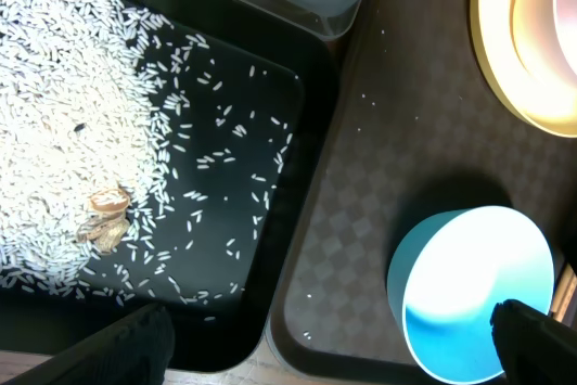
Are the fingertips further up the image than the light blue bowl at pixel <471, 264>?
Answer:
No.
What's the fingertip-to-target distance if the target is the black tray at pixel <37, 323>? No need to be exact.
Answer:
Distance from the fingertips to the black tray at pixel <37, 323>: 18 centimeters.
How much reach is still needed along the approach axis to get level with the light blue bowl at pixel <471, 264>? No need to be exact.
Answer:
The approach depth from the fingertips to the light blue bowl at pixel <471, 264> is about 15 centimeters.
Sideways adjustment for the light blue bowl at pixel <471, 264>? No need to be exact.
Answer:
The off-center distance of the light blue bowl at pixel <471, 264> from the gripper centerline is 11 centimeters to the right.
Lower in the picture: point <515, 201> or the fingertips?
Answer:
The fingertips are lower in the picture.
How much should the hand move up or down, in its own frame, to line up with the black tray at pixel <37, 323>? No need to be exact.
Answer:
The up/down move of the end effector in its own frame that lines it up with the black tray at pixel <37, 323> is 7 centimeters down.
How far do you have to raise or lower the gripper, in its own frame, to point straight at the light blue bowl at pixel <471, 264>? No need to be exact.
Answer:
For the arm to point straight at the light blue bowl at pixel <471, 264>, its up/down shift in the gripper's frame is 10 centimeters down.
